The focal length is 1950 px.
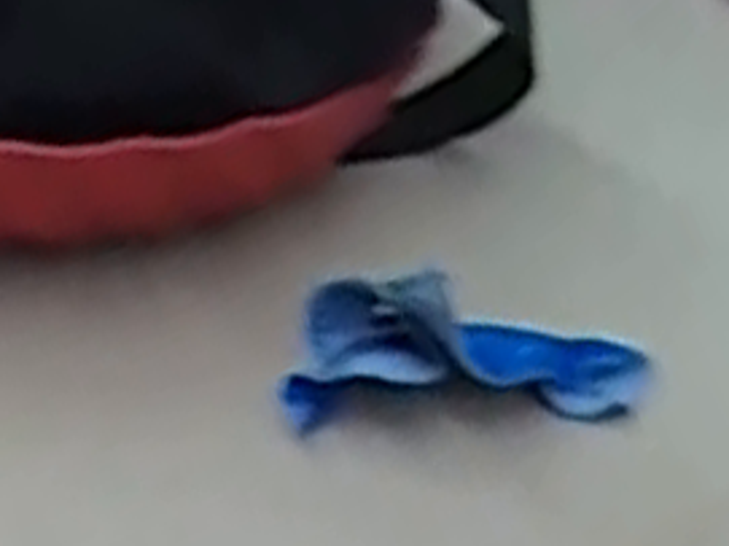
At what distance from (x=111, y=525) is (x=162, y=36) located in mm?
122

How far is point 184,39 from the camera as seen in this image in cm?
49.6

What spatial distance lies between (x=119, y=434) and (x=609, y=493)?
127mm

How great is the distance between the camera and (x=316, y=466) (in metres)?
0.480

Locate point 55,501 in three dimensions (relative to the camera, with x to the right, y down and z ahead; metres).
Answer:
(-0.076, 0.056, 0.484)

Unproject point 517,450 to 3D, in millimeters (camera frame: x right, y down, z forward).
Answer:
(38, 44, 480)

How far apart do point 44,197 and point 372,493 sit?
0.132 metres

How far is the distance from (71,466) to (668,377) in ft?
0.500

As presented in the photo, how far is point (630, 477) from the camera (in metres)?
0.460

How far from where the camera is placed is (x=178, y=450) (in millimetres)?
488

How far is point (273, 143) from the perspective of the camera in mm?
544

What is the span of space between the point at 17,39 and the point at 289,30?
0.240 feet

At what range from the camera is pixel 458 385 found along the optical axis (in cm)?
49.1

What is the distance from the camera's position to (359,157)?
1.941 feet

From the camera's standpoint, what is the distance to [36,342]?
1.746 feet

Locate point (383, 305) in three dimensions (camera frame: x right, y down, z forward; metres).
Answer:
(0.005, 0.008, 0.484)

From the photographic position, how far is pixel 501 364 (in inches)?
19.17
